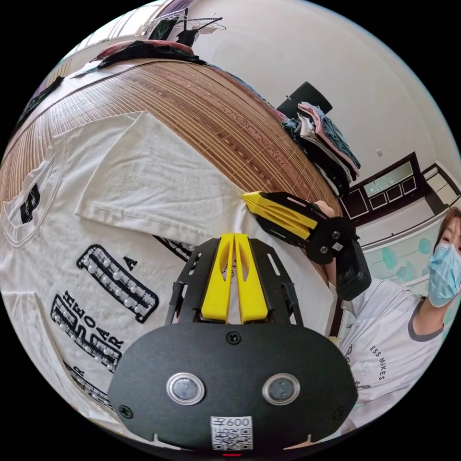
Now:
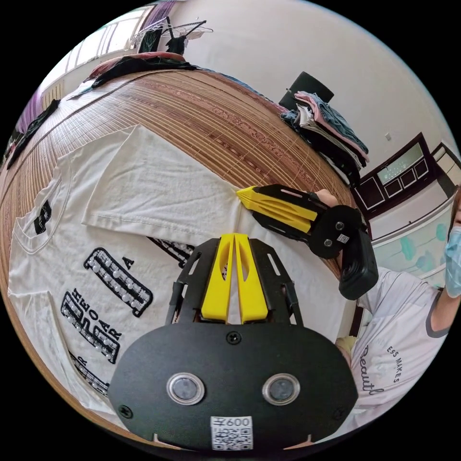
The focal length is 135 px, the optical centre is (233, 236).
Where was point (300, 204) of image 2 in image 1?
[303, 212]
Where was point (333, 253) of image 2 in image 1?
[327, 259]
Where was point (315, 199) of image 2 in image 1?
[317, 209]
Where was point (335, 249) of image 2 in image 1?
[330, 256]
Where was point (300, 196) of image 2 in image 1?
[304, 205]
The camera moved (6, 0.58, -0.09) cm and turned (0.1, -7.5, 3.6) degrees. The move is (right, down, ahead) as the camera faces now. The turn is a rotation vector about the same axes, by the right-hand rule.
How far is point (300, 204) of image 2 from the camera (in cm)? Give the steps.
Match in image 1: (303, 212)
Lens distortion: too large to triangulate
Estimated depth ≈ 29.5 cm
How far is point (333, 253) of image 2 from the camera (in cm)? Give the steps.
Match in image 1: (327, 259)
Lens distortion: too large to triangulate
Estimated depth ≈ 31.1 cm
